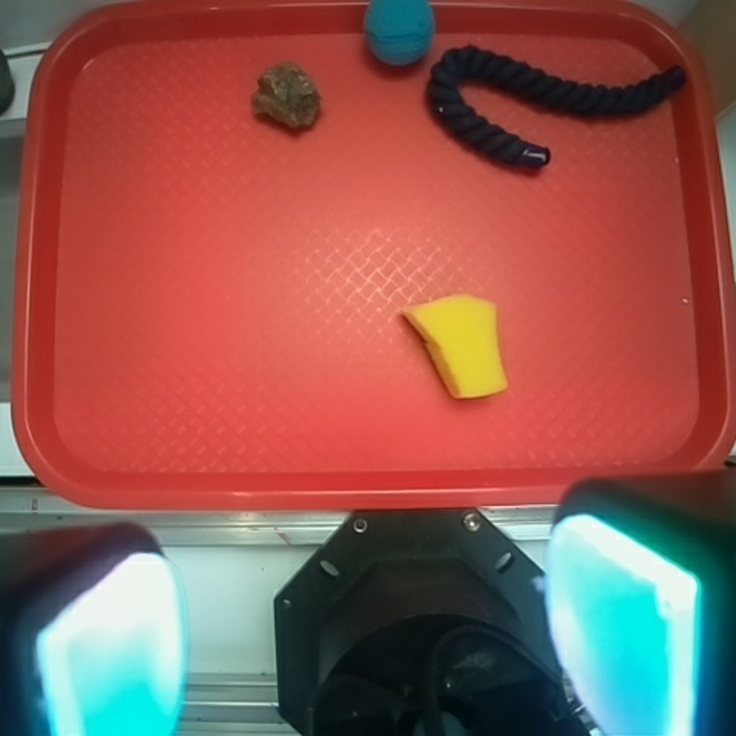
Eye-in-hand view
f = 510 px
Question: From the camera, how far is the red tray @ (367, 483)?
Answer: About 275 mm

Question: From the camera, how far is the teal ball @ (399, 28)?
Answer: About 267 mm

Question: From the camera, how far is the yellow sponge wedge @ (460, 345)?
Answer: About 271 mm

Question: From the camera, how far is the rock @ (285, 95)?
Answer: About 274 mm

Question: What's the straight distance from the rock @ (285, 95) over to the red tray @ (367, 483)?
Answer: About 218 mm

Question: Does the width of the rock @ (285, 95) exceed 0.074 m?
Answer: Nope

